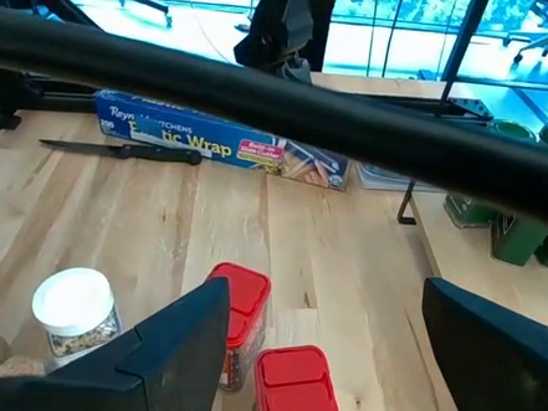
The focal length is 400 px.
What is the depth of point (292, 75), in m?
0.565
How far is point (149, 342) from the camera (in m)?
0.069
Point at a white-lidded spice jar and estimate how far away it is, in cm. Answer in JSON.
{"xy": [75, 311], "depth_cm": 24.4}
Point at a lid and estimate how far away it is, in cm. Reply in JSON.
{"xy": [298, 407], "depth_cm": 24.1}
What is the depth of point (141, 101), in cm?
51.8
